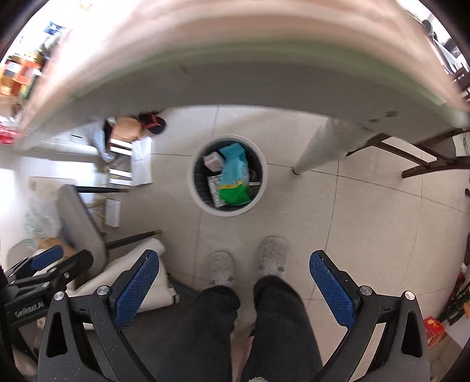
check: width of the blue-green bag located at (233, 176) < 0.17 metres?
Yes
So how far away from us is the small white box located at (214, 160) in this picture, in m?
Depth: 0.570 metres.
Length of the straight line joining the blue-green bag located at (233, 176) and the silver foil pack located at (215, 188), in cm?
Around 8.4 centimetres, point to point.
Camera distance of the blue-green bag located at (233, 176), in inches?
Roughly 21.2 inches from the viewpoint.
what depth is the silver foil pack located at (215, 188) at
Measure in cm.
Roughly 58.8 centimetres from the viewpoint.
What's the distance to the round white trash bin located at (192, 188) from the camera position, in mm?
The depth is 553 millimetres.
